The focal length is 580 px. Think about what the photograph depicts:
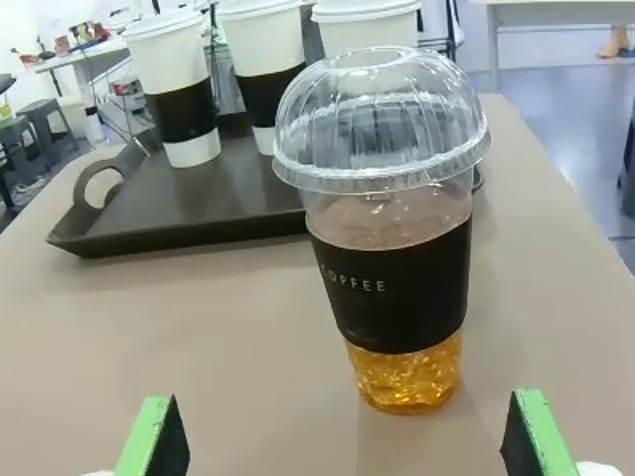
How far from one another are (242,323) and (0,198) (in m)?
3.39

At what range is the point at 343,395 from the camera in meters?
0.31

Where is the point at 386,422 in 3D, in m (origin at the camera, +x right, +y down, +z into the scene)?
(0.035, 0.096, 0.291)

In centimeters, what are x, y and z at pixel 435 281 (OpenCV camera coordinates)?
(5.0, 1.9, 24.3)

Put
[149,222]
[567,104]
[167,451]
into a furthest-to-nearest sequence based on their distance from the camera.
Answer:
[567,104] → [149,222] → [167,451]

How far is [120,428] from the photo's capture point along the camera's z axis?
0.32m

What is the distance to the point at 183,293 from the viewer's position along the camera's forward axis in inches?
16.97

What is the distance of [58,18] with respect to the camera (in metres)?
2.03

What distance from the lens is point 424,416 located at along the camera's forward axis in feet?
0.95

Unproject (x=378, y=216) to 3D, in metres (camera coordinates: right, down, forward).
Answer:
(0.023, -0.008, 0.220)

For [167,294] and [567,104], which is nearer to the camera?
[167,294]

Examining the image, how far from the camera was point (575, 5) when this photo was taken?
4.739 feet

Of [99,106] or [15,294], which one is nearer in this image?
[15,294]

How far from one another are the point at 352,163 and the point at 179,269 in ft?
0.94

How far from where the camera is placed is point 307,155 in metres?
0.22

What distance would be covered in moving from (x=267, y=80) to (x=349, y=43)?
0.527 feet

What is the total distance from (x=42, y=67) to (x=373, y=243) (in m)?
2.32

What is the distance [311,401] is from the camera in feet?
1.03

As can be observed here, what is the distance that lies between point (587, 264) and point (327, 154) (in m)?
0.25

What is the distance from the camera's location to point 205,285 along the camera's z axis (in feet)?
1.44

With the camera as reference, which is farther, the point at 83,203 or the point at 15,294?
the point at 83,203

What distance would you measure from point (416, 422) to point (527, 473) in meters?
0.18

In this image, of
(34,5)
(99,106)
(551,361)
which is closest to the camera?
(551,361)
